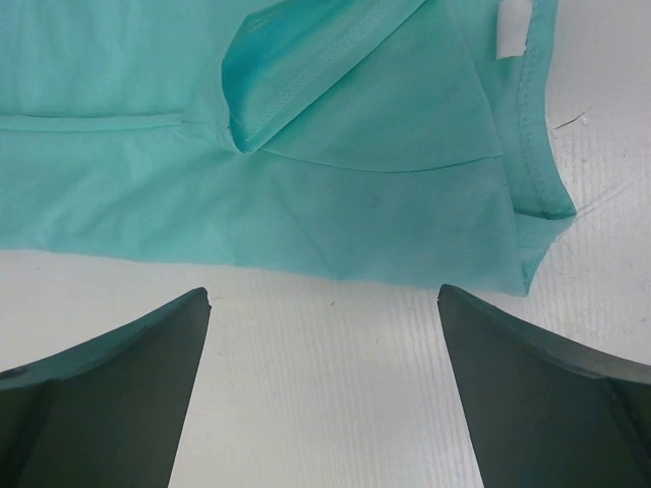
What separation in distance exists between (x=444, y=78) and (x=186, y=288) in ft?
0.691

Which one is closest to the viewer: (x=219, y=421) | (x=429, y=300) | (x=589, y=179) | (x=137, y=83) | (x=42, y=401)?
(x=42, y=401)

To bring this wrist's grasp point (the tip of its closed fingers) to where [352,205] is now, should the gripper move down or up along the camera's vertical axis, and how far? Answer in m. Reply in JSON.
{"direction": "up", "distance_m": 0.042}

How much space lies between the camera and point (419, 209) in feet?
0.712

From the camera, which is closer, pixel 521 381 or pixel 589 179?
pixel 521 381

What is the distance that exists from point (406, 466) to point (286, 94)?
245 millimetres

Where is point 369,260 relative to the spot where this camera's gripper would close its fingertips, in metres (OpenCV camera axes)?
(0.026, -0.011, 0.082)

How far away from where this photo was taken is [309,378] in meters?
0.266

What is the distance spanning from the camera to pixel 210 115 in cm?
22.6

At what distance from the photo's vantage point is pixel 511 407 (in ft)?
0.307

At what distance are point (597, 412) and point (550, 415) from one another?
15 millimetres

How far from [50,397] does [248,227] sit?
189 millimetres

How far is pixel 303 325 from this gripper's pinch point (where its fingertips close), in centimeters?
11.3

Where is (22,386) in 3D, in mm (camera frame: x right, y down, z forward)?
(-50, 23, 64)

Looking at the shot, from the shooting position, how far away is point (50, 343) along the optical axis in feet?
1.113

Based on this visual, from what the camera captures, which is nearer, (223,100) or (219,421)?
(223,100)

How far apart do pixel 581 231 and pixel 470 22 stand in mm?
117

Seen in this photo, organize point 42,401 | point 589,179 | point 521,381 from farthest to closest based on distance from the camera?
point 589,179 > point 521,381 > point 42,401

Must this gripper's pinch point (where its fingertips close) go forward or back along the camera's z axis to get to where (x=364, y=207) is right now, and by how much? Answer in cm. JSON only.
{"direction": "forward", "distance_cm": 7.6}

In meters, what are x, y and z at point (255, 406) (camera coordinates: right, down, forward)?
(-0.051, 0.113, 0.285)

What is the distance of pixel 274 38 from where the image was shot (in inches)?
8.35

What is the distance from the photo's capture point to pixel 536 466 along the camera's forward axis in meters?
0.083

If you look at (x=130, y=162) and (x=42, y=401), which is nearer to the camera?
(x=42, y=401)

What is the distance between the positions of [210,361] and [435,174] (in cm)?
20.3

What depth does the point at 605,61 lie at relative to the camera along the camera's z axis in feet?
0.594

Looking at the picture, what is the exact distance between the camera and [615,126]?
0.607 feet

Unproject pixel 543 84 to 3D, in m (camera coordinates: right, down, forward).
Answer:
(0.105, -0.079, 0.190)
